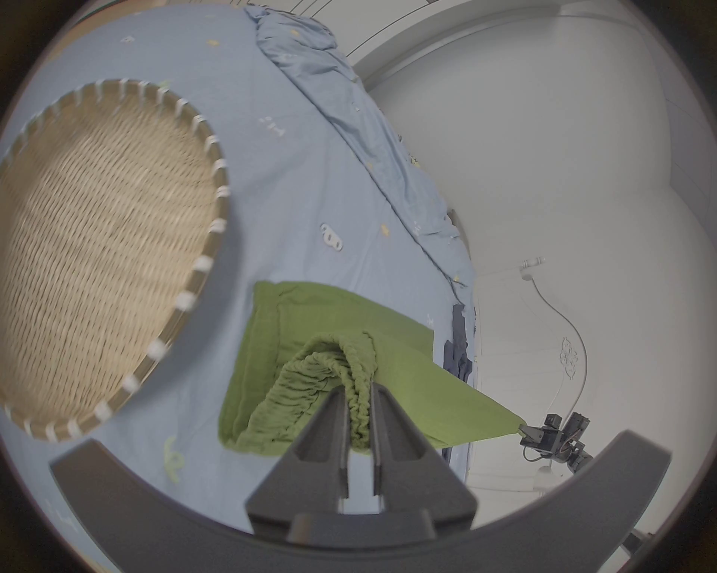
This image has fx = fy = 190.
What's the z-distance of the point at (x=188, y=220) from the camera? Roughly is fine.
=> approximately 0.14 meters
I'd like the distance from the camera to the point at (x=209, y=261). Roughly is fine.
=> approximately 0.11 meters
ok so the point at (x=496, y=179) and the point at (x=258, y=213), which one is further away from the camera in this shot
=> the point at (x=496, y=179)
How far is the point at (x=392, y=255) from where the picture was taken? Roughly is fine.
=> approximately 0.46 meters
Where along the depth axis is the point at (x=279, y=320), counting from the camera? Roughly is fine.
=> approximately 0.21 meters
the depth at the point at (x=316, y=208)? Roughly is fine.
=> approximately 0.30 meters
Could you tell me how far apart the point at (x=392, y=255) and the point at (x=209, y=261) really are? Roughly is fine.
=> approximately 0.41 meters
